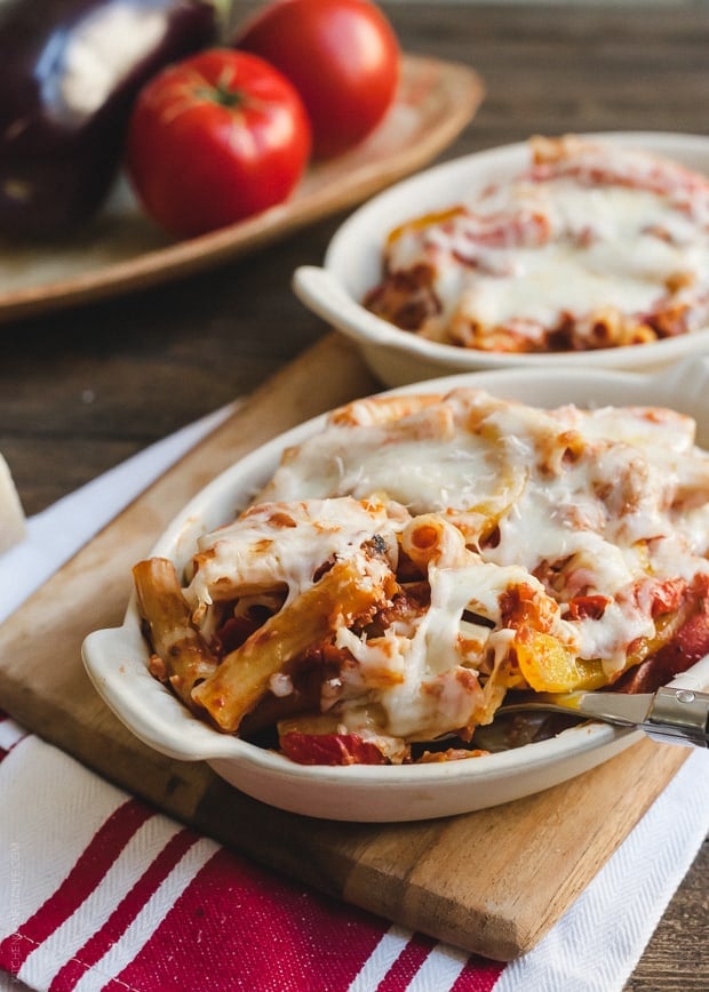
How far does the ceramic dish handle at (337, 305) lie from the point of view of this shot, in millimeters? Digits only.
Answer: 635
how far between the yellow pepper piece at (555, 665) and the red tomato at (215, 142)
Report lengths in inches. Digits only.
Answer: 12.2
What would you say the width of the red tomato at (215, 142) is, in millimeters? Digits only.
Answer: 72
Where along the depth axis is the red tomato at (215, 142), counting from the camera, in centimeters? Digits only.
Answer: 71.3
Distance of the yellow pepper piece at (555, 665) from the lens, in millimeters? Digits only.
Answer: 479
